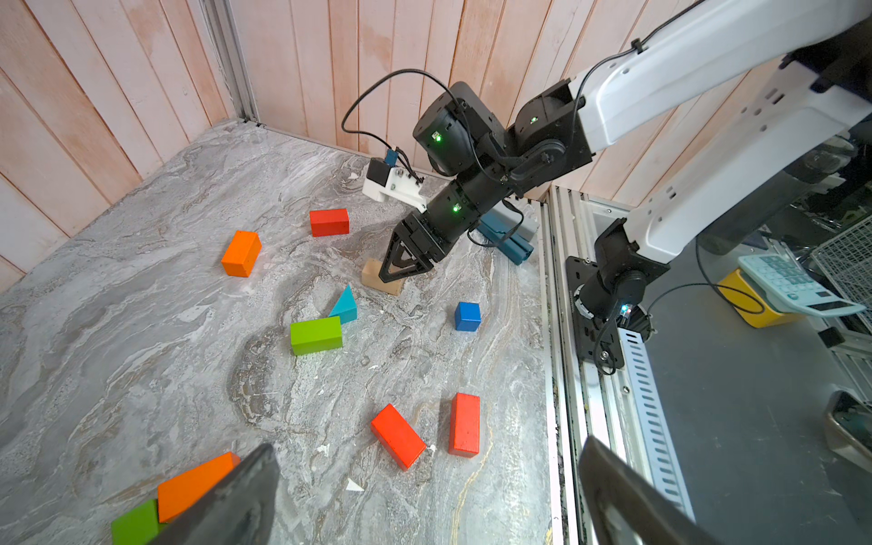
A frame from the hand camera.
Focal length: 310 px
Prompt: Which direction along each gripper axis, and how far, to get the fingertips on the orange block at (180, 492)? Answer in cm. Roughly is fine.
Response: left by 22, then down by 19, then forward by 10

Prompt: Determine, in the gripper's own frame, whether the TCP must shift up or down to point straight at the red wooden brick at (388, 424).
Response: down

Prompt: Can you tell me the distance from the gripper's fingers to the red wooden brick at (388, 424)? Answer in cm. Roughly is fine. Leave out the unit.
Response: 26

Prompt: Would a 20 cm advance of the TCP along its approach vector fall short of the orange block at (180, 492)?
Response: No

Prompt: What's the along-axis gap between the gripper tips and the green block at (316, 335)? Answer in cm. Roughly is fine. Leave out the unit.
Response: 24

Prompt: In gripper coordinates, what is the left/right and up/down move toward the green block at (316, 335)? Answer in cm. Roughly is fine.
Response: left by 14, then down by 14

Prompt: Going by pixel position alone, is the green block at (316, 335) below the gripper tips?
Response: No

